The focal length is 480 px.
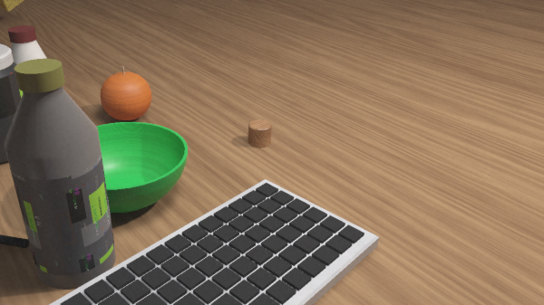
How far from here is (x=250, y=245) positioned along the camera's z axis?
0.398 metres

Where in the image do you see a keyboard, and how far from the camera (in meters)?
(183, 300), 0.341 meters

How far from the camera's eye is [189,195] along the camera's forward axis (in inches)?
19.11

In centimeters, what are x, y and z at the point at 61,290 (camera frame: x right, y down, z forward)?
(-16.5, 10.9, 36.1)

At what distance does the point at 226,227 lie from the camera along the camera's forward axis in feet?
1.367

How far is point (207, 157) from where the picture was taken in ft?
1.817

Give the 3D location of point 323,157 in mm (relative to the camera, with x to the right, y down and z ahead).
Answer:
(58, 5, 568)

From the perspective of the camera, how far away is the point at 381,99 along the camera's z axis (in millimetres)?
727

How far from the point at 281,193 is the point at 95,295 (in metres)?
0.199

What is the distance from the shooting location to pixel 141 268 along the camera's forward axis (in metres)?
0.366

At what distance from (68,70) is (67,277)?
51.7 centimetres

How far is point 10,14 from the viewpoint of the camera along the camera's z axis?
1.076 meters

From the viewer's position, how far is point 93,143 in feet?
1.083
